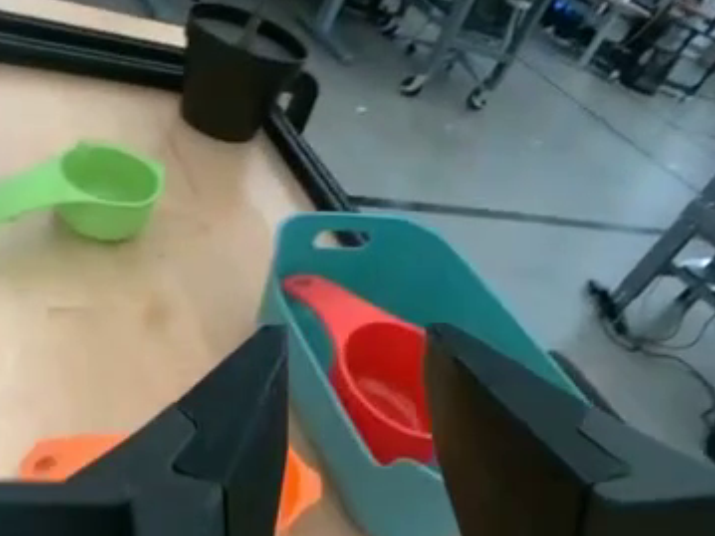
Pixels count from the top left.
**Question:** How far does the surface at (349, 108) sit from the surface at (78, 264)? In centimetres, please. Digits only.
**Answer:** 282.5

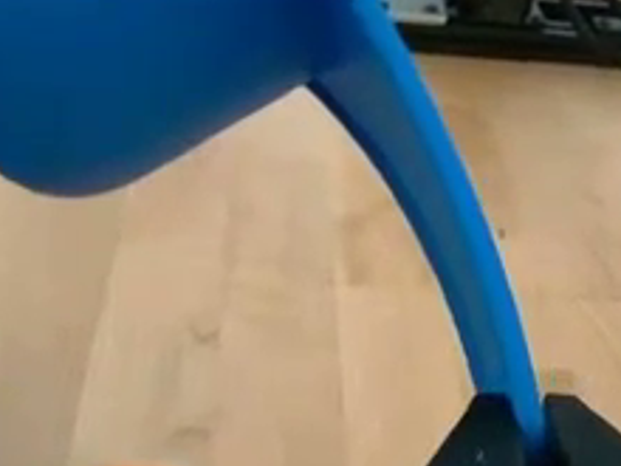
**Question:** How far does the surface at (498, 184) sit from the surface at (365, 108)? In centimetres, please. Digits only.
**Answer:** 36.8

